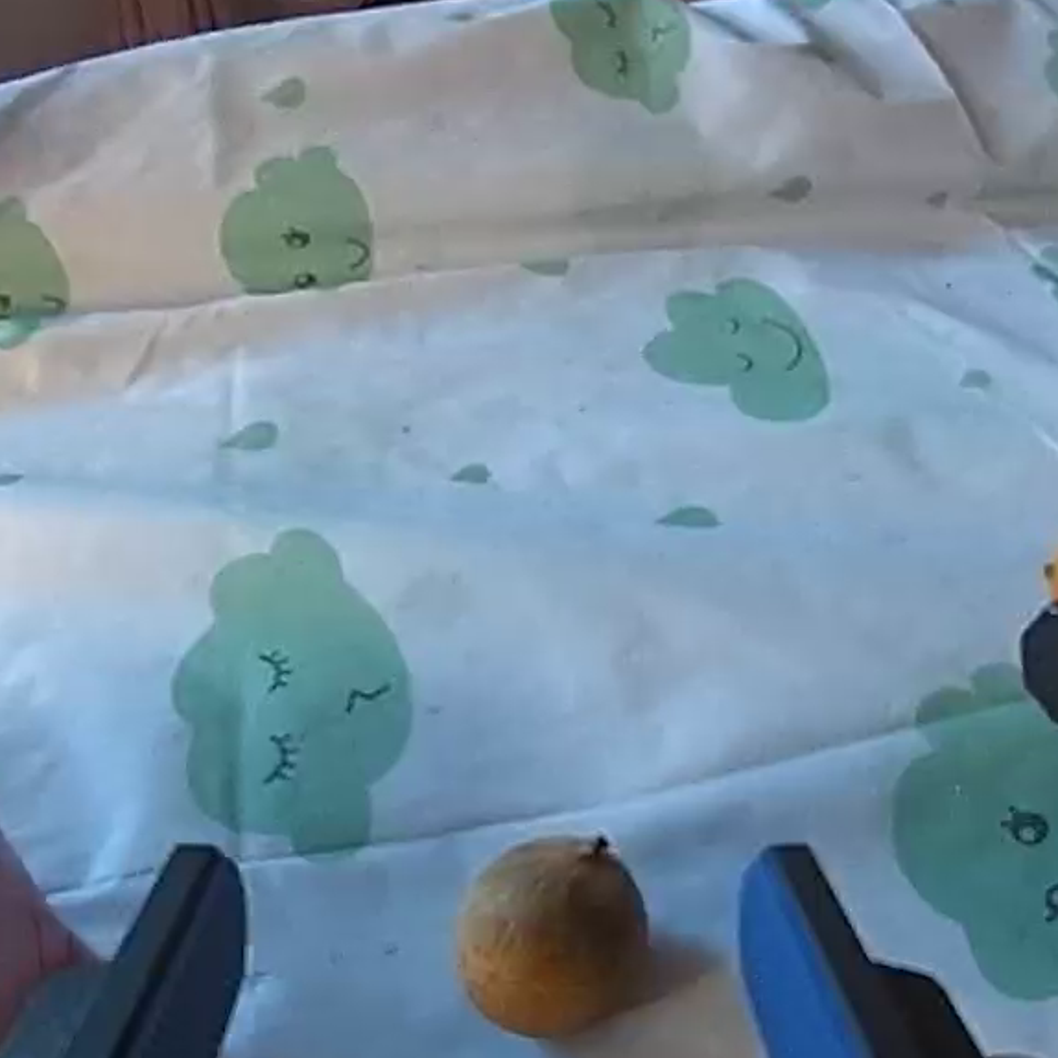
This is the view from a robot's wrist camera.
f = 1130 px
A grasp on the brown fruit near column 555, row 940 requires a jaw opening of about 26 millimeters.
